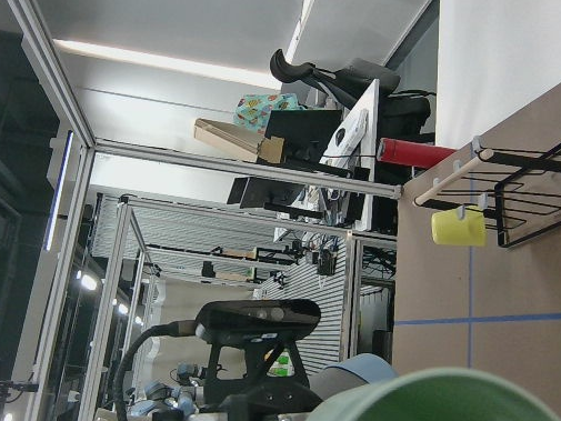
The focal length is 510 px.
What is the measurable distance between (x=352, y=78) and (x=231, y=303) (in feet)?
8.310

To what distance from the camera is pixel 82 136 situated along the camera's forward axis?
1.334 meters

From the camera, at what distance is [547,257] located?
0.885 meters

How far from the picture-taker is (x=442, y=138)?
155.9 cm

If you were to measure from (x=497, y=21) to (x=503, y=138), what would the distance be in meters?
0.457

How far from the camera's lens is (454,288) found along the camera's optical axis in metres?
1.167

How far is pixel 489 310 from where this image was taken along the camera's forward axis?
1.027 m

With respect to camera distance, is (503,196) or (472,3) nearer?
(503,196)

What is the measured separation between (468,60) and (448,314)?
735 mm

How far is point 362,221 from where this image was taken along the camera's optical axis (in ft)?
7.109

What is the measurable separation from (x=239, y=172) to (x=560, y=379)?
972 mm

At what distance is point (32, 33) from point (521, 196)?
945 millimetres

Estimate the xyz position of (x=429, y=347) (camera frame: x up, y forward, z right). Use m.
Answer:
(-0.326, 1.244, 0.355)

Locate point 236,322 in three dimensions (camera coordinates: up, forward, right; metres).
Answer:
(-0.075, 0.343, -0.030)

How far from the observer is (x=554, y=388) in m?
0.826

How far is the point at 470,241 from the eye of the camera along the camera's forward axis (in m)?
0.928

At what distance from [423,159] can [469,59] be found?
1.070ft

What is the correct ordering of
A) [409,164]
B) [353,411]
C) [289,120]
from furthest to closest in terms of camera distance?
1. [289,120]
2. [409,164]
3. [353,411]

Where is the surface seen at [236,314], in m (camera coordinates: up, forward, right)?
(-0.070, 0.342, -0.030)

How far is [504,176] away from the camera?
1036 mm

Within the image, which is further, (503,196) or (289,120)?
(289,120)

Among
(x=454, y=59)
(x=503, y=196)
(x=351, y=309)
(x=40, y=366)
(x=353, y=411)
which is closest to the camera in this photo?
(x=353, y=411)

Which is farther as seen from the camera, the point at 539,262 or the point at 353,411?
the point at 539,262
